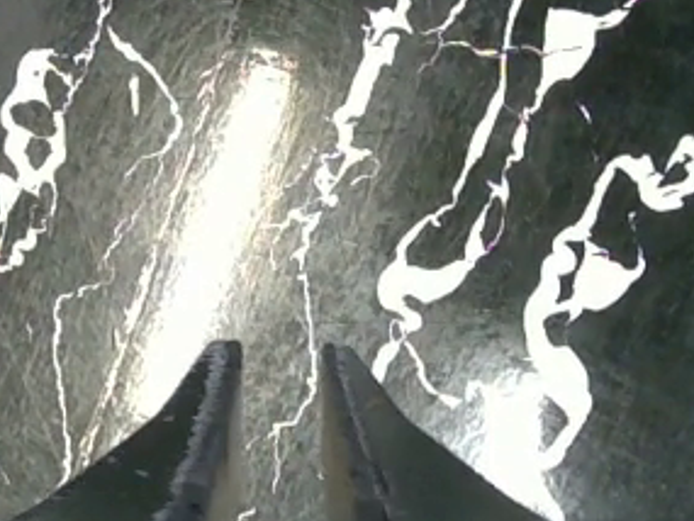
[INFO] viewer distance to point (144, 10): 0.276 m
[INFO] point (364, 415) or point (612, 490) in front: point (364, 415)
[INFO] point (390, 290) distance to camera: 0.266 m
[INFO] point (71, 42) depth estimate: 0.283 m
